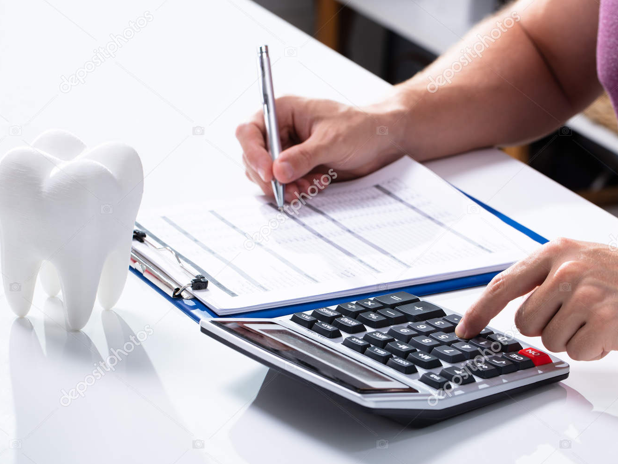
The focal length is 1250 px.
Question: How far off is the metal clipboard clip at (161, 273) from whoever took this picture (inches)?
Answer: 32.1 inches

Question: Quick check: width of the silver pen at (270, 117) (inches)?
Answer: 0.4 inches

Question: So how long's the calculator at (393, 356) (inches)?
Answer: 8.0 inches

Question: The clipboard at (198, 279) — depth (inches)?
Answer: 31.3 inches

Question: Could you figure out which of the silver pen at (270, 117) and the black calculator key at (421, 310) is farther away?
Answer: the silver pen

